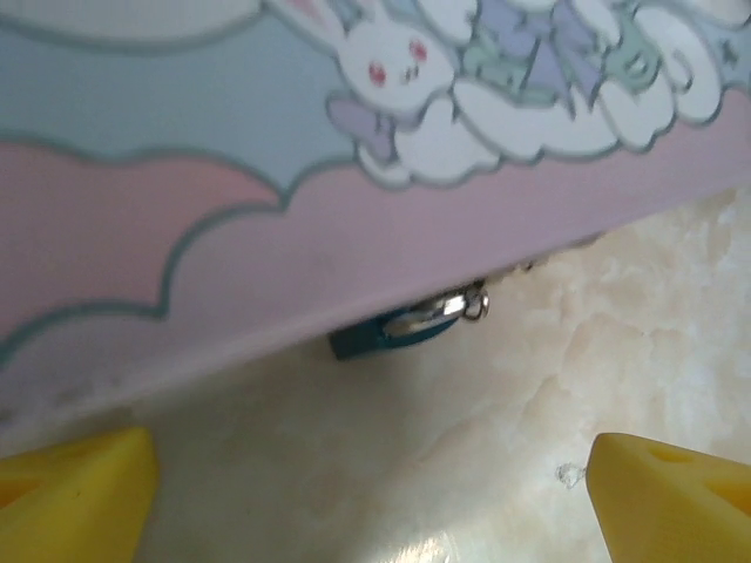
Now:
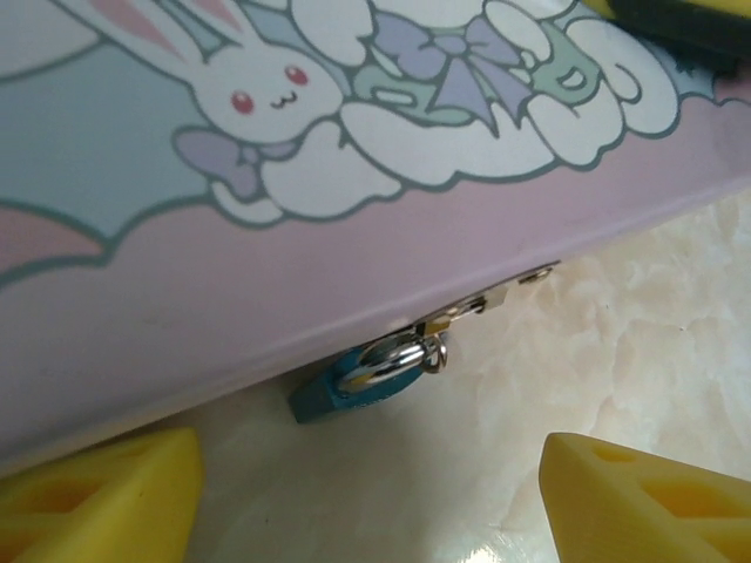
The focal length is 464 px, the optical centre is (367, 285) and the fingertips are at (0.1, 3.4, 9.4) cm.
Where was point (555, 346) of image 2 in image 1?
[514, 315]
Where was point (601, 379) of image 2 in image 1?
[551, 357]
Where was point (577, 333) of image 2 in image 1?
[539, 309]
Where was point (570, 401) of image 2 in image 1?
[516, 368]
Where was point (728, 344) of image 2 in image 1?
[685, 359]
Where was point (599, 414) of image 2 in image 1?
[540, 388]
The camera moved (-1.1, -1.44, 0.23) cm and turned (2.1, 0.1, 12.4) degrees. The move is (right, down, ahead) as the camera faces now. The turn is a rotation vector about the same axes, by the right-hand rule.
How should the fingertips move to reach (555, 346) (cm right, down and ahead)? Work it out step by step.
Match in image 1: (514, 315)
Lens distortion: small
Corrected for the turn = (514, 315) rotated by (-2.1, -0.1, -12.4) degrees = (518, 300)
Shift in y = 300 - 346 = -46 px
Pixels from centre = 300 - 285 = 15 px
Depth = (focal length · move down - pixels from centre · move ahead) / shift = (464 · (-1.44) - 15 · 0.23) / (-46) = (-668.16 - 3.45) / (-46) = -671.61 / (-46) = 14.6 cm
Right of the camera = (x - centre x) · depth / focal length = (555 - 367) · 14.6 / 464 = 5.9 cm
Down from the camera = (y - centre y) · depth / focal length = (346 - 285) · 14.6 / 464 = 1.9 cm
Offset = (right, down, depth) - fingertips = (5.9, 1.9, 14.6) - (0.1, 3.4, 9.4) = (5.8, -1.5, 5.2) cm
Is that point where the fingertips would close? no
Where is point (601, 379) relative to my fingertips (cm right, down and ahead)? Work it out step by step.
Match in image 1: (551, 357)
Lens distortion: small
Corrected for the turn = (551, 357) rotated by (-2.1, -0.1, -12.4) degrees = (564, 333)
Shift in y = 333 - 379 = -46 px
Pixels from centre = 333 - 285 = 48 px
Depth = (focal length · move down - pixels from centre · move ahead) / shift = (464 · (-1.44) - 48 · 0.23) / (-46) = (-668.16 - 11.04) / (-46) = -679.2 / (-46) = 14.8 cm
Right of the camera = (x - centre x) · depth / focal length = (601 - 367) · 14.8 / 464 = 7.5 cm
Down from the camera = (y - centre y) · depth / focal length = (379 - 285) · 14.8 / 464 = 3.0 cm
Offset = (right, down, depth) - fingertips = (7.5, 3.0, 14.8) - (0.1, 3.4, 9.4) = (7.4, -0.4, 5.4) cm
Is that point where the fingertips would close? no
